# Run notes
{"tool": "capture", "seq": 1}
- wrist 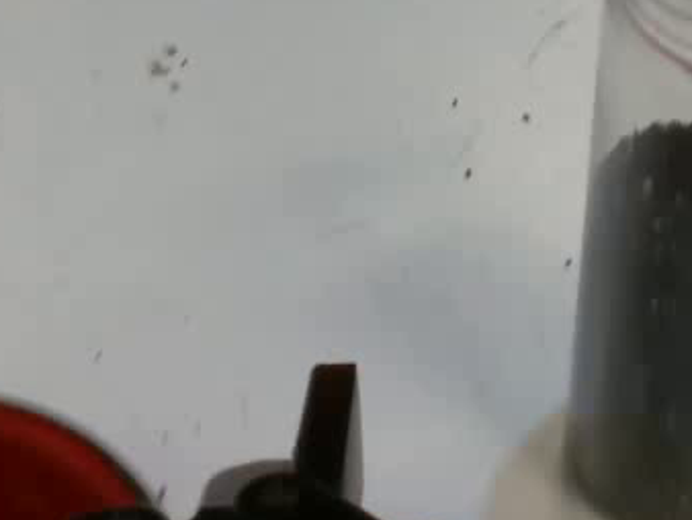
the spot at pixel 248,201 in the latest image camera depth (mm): 420
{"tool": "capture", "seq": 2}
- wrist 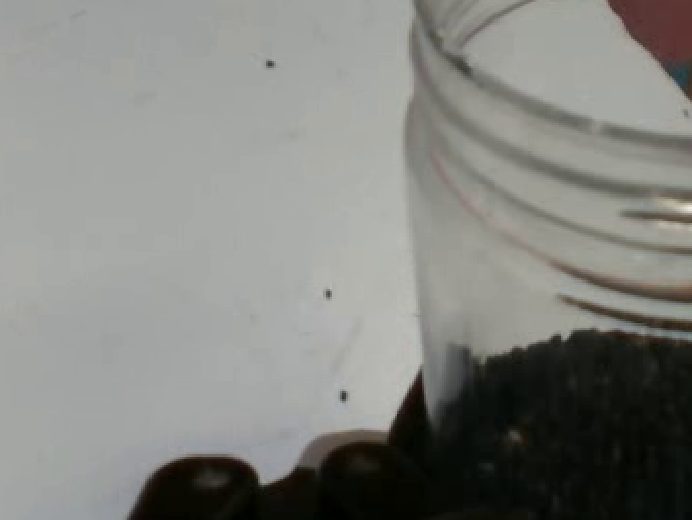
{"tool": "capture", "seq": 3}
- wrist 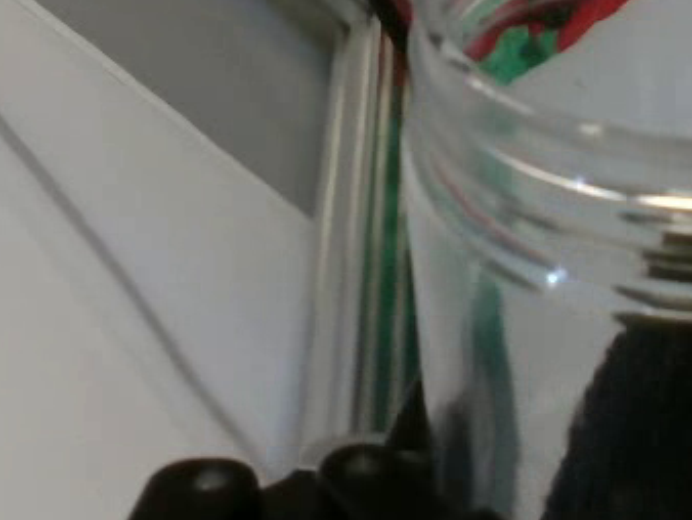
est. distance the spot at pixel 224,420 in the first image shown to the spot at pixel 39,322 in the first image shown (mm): 73
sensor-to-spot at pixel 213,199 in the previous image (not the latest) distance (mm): 363
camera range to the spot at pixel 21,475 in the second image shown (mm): 300
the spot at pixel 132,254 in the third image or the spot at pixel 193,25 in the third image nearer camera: spot at pixel 132,254 in the third image
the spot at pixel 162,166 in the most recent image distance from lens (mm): 921
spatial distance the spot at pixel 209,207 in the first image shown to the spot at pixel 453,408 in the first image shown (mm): 114
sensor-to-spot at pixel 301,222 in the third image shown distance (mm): 1018
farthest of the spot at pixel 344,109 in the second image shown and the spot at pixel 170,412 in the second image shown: spot at pixel 344,109 in the second image shown
